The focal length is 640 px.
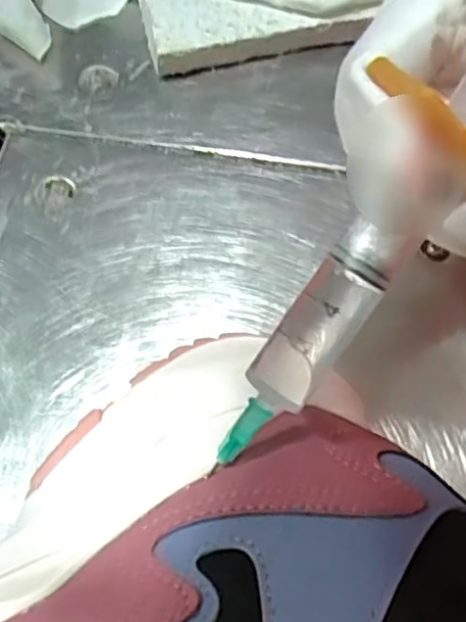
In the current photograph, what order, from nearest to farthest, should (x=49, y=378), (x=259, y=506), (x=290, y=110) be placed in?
(x=259, y=506) < (x=49, y=378) < (x=290, y=110)

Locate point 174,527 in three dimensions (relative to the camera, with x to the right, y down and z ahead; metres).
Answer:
(-0.013, 0.050, 0.148)

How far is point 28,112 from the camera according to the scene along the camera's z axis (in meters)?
0.326

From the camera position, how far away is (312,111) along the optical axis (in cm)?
32.7

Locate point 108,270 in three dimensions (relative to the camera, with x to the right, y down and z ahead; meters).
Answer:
(-0.056, -0.018, 0.289)

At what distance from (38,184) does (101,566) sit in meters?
0.209

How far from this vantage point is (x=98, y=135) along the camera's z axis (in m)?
0.320

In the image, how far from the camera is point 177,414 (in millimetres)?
177

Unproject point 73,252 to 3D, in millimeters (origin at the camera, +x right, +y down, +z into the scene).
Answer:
(-73, -27, 293)

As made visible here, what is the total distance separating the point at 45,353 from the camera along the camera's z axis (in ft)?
0.899

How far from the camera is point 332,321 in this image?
0.154 m

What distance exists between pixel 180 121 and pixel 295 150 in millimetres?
60

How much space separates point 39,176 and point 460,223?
221 mm

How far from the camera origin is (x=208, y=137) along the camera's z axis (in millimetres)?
319

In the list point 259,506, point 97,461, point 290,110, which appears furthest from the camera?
point 290,110

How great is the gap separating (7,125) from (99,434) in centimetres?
20.9

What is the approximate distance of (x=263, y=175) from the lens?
1.017 feet

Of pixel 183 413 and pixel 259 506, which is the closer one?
pixel 259 506

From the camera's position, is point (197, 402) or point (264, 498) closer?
point (264, 498)

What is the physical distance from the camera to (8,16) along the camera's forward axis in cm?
32.9

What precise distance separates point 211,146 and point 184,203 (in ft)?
0.123

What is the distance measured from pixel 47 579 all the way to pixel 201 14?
0.282 m

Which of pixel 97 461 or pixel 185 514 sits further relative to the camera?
pixel 97 461
